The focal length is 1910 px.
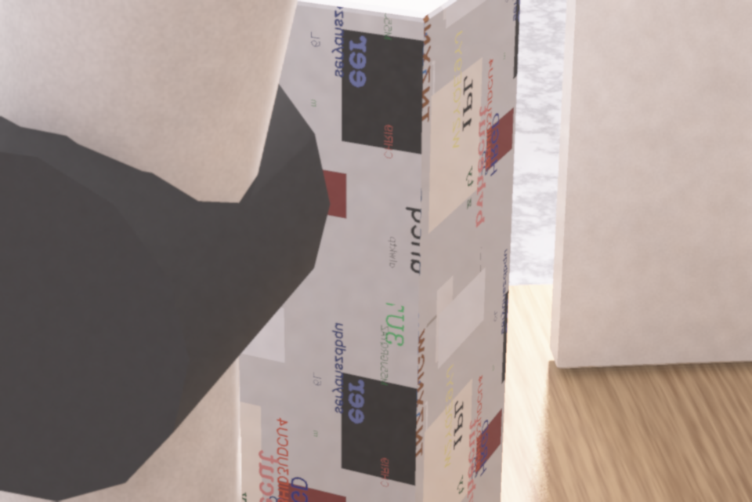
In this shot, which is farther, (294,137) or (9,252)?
(294,137)

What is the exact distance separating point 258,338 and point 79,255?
0.179 m

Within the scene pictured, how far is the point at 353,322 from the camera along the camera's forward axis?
45.5 centimetres

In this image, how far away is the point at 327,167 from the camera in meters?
0.442

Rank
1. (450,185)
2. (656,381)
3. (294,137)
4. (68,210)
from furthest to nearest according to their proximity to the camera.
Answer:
1. (656,381)
2. (450,185)
3. (294,137)
4. (68,210)

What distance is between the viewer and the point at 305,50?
1.422 feet

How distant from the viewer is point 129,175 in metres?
0.295

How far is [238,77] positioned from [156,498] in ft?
0.251

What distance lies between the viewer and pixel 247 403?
47.8 centimetres

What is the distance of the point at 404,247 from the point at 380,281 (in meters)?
0.011

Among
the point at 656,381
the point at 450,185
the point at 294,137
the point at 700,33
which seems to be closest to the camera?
the point at 294,137

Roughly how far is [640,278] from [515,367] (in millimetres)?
51

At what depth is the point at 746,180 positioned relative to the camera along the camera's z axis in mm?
600

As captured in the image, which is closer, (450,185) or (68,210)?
(68,210)

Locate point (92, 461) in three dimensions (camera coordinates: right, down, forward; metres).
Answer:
(-0.046, 0.034, 0.307)

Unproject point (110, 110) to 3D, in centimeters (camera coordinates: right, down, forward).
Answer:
(-4.1, -2.1, 29.3)

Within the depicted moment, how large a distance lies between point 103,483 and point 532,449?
0.285m

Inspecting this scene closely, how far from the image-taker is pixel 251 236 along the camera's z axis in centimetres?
31.8

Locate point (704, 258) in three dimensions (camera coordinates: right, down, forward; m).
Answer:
(0.105, 0.002, 0.610)

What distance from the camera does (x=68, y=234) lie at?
29.1 centimetres

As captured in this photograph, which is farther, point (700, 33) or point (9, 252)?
point (700, 33)

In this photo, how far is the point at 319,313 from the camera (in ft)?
1.504

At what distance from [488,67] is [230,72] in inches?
6.83
